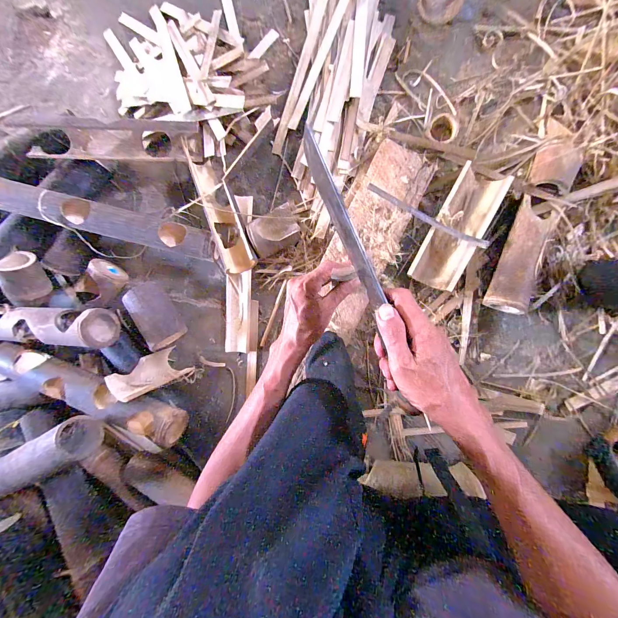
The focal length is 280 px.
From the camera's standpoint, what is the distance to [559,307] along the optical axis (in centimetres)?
53.9

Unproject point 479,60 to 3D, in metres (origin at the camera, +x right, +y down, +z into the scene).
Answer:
(0.338, -0.494, 0.564)

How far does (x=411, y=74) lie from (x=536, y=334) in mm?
577

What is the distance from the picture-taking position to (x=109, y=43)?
0.664m

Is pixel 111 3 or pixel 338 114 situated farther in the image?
pixel 111 3

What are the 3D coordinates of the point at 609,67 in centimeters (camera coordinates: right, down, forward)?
(51.9, -41.6, 49.1)

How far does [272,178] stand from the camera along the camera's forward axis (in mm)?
650

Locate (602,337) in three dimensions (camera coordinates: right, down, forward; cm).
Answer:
(54.8, 5.3, 53.0)

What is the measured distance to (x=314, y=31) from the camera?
594mm

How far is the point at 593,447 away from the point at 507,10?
2.798 ft

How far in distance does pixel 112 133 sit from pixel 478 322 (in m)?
0.871

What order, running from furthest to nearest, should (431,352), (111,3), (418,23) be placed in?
(111,3), (418,23), (431,352)

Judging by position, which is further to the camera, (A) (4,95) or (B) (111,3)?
(A) (4,95)

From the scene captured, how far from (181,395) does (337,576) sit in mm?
457

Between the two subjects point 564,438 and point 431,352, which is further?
point 564,438

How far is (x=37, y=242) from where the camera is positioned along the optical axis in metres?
0.646

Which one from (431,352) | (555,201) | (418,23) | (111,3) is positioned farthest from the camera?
(111,3)

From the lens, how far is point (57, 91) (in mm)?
753

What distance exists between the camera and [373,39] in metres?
0.574

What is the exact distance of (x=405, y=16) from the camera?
22.51 inches

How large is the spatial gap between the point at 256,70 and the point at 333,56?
158 millimetres

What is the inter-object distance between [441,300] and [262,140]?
1.667ft

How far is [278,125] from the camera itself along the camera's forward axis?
0.616m
